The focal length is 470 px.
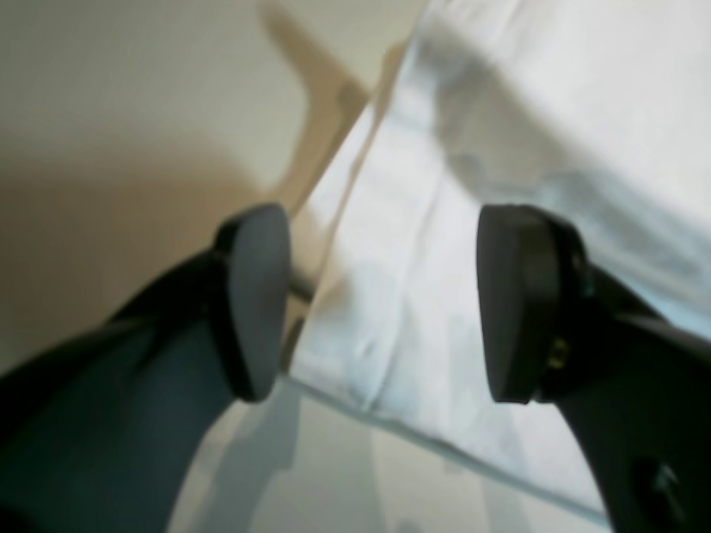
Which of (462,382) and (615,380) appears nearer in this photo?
(615,380)

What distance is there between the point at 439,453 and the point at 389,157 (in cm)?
11.2

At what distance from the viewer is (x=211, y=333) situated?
0.085 m

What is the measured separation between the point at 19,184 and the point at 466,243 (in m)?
0.164

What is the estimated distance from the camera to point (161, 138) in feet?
0.604

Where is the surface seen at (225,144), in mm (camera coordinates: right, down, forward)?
(-50, -47, 185)

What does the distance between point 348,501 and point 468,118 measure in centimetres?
15.4

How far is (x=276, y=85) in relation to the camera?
0.635ft

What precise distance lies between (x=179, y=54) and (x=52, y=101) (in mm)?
50

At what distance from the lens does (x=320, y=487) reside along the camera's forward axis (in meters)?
0.153

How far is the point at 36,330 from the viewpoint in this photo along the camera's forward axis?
162 mm

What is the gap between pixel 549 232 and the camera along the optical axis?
8.3 cm

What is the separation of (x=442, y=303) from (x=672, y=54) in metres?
0.172

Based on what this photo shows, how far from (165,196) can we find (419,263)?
0.318ft

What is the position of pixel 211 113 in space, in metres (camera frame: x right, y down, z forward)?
(-0.056, -0.060, 0.188)

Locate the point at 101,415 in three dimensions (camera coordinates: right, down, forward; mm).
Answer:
(-33, 20, 64)

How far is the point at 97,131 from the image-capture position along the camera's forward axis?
0.183 m

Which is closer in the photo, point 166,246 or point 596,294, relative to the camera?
point 596,294

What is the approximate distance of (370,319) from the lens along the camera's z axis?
0.555 ft

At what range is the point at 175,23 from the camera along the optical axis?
0.653ft
